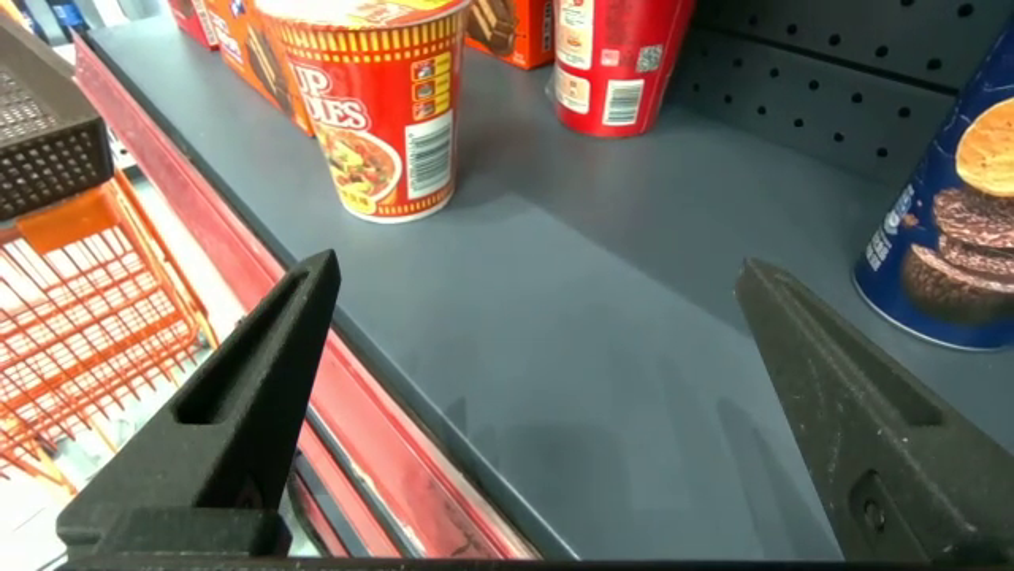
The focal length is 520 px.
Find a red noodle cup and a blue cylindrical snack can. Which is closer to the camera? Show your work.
Red noodle cup: pixel (618, 34), depth ≈ 26.6 cm
Blue cylindrical snack can: pixel (935, 268), depth ≈ 18.2 cm
Compare the depths: 18.2 < 26.6
Closer: blue cylindrical snack can
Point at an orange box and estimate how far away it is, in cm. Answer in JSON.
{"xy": [512, 38], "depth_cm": 39.0}
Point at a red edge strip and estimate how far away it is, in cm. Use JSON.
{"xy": [449, 517], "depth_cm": 17.8}
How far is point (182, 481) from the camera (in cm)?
6.5
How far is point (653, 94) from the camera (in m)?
0.30
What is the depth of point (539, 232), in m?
0.25
